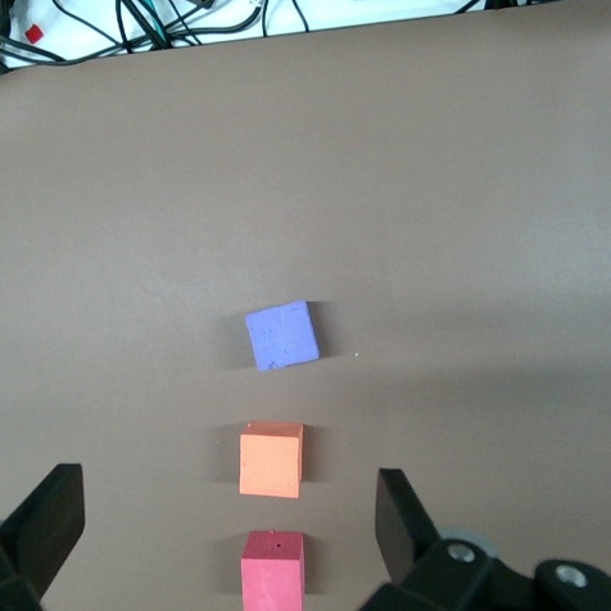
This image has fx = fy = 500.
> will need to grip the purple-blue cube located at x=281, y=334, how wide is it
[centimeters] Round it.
approximately 6 centimeters
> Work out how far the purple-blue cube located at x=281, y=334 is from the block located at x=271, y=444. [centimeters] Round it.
approximately 11 centimeters
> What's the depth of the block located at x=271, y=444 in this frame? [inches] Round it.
approximately 19 inches
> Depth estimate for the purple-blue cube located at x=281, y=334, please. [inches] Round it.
approximately 19 inches
